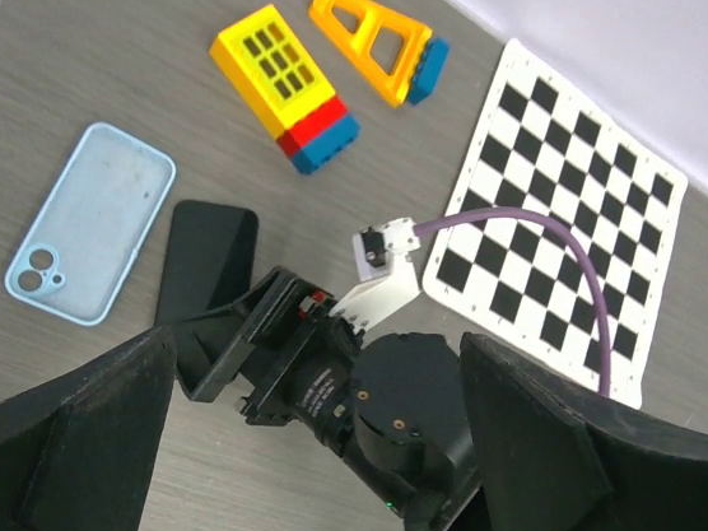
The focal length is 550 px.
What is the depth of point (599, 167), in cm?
68.3
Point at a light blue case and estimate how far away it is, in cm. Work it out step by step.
Location: (68, 271)
Edge pixels: (47, 311), (136, 139)
Span in the image = √((136 − 47)² + (311 − 139)²) = 194 px
Actual span ≈ 15.4 cm
Depth = focal length × actual span / span in the image = 550 × 15.4 / 194 = 43.7 cm
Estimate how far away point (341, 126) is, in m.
0.503
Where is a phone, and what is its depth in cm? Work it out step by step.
Location: (214, 228)
Edge pixels: (164, 260), (251, 274)
Span in the image = √((251 − 164)² + (274 − 260)²) = 88 px
Actual span ≈ 7.3 cm
Depth = focal length × actual span / span in the image = 550 × 7.3 / 88 = 45.6 cm
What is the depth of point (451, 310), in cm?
56.5
